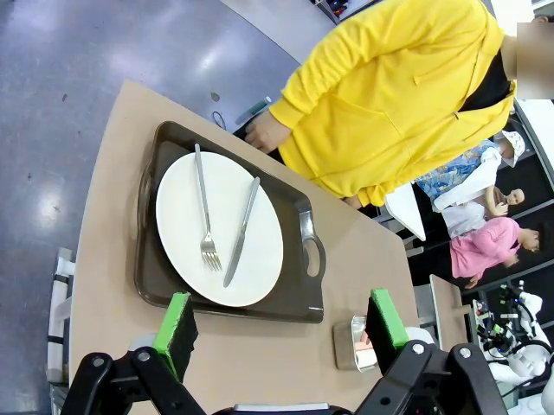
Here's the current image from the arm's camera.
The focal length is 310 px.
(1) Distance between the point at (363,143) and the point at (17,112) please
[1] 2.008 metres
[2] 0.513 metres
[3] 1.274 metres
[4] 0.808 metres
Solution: [3]
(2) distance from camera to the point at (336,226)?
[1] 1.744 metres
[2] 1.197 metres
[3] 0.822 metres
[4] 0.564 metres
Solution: [3]
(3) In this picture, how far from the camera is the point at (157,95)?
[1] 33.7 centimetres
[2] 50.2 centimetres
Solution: [2]
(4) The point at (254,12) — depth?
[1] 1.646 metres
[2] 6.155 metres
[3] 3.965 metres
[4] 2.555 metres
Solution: [4]
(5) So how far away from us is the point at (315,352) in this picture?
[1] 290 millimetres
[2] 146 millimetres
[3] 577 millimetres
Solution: [3]
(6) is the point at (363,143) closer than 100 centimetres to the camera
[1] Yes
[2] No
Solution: [1]
